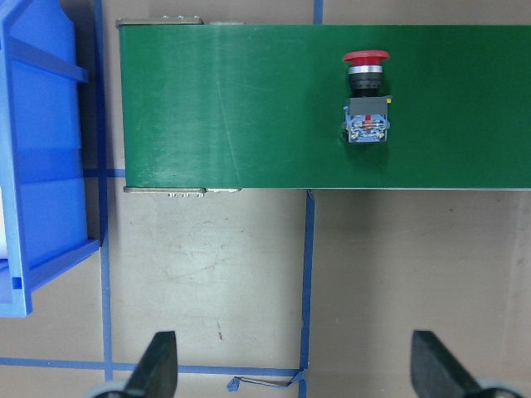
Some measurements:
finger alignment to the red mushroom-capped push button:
7.1 centimetres right / 15.9 centimetres up
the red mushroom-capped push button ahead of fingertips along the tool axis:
18.7 centimetres
